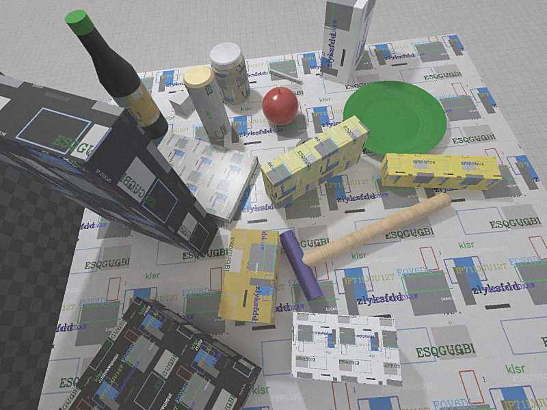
<question>How far apart are the bottle at (x=118, y=76) and the book at (x=210, y=173) in real space, point to point? Answer in inches.</question>
<answer>8.3 inches</answer>
<question>How far apart are the spot at pixel (x=427, y=130) and the hammer at (x=351, y=242) in real space, point to point? Answer in inches.</question>
<answer>11.1 inches</answer>
<question>How far apart are the jar at (x=230, y=72) and the spot at pixel (x=527, y=288) in real space, point to point? Answer in inches.</question>
<answer>23.8 inches</answer>
<question>How far apart are the spot at pixel (x=472, y=164) and the spot at pixel (x=321, y=352) in real space, point to point? Answer in inches.</question>
<answer>15.2 inches</answer>
<question>How far apart are the spot at pixel (x=210, y=161) and the spot at pixel (x=282, y=137) in real space, point to point? Answer in inches.</question>
<answer>6.0 inches</answer>
